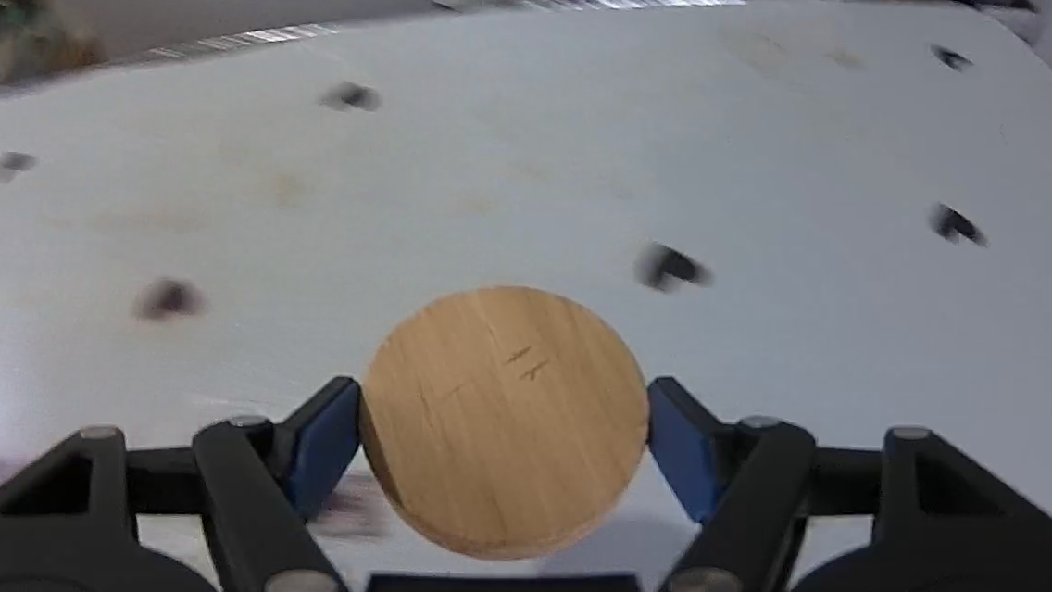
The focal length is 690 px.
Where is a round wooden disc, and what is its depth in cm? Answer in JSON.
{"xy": [507, 421], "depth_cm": 12.7}
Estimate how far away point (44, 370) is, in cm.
27.1
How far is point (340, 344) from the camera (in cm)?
28.0
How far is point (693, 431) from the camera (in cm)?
10.3
